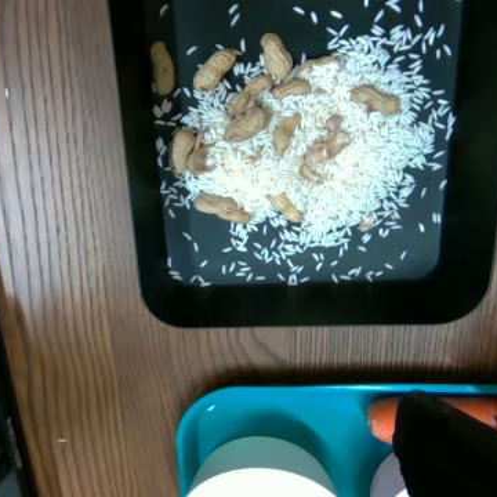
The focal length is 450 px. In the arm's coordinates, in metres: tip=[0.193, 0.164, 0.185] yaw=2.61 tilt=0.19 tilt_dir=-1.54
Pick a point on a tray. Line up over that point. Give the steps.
Tray: pixel (312, 416)
Going straight down, the gripper lands at: (213, 217)
Offset right in the image ≈ 0.072 m
Offset up in the image ≈ -0.142 m
Image right, in the arm's axes = (cos(yaw), sin(yaw)) = (cos(2.61), sin(2.61)) = (-0.862, 0.507)
Image up, in the arm's axes = (-sin(yaw), cos(yaw)) = (-0.507, -0.862)
Move = offset right * image right + offset up * image up = 0.072 * (-0.862, 0.507) + (-0.142) * (-0.507, -0.862) = (0.010, 0.159) m
Target = tip + move = (0.193, 0.164) + (0.010, 0.159) = (0.203, 0.323) m
Distance to move = sqrt(0.010^2 + 0.159^2) = 0.159 m
Lined up before moving (within 0.02 m)? 0.159 >= 0.02, so no
